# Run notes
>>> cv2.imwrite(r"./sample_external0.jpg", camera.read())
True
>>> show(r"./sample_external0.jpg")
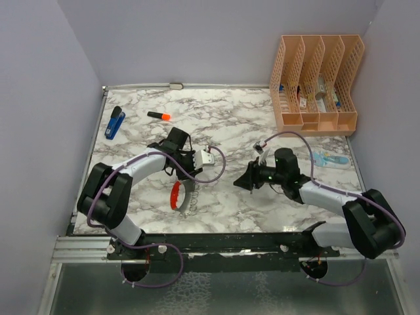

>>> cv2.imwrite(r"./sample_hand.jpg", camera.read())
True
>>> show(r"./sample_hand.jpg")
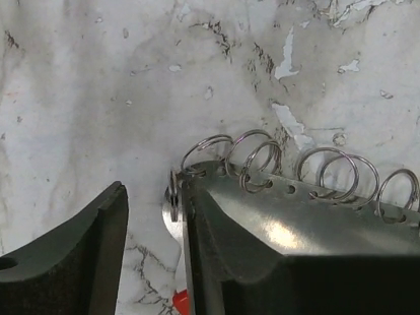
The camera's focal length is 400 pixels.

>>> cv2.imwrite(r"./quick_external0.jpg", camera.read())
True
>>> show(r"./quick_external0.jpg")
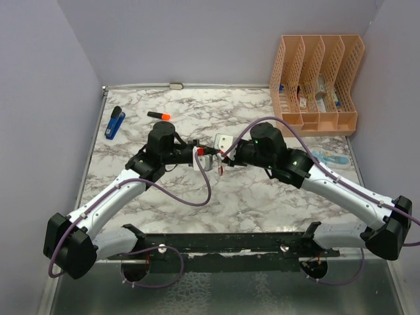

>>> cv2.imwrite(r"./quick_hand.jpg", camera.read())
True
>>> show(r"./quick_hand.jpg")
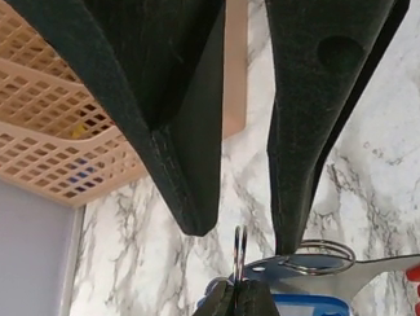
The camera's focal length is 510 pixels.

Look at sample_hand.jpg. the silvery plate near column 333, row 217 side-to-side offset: 7.6 cm to the right
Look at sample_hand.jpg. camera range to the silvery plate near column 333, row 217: 17.1 cm
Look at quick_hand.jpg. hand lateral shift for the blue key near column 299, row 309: 1.8 cm to the right
